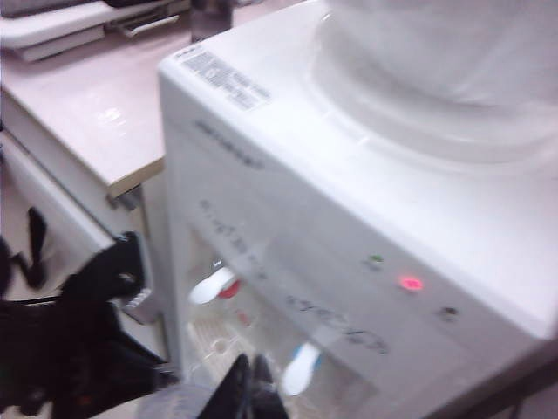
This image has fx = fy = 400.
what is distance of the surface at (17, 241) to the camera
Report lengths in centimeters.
About 124.5 cm.
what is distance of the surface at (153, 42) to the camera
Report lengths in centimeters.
About 67.6 cm.
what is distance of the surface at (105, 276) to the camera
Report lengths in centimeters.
About 26.0 cm.
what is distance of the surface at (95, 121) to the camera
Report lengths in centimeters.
About 53.2 cm.
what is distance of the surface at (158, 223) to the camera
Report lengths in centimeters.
About 57.7 cm.
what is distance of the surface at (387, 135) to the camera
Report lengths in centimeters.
About 25.6 cm.
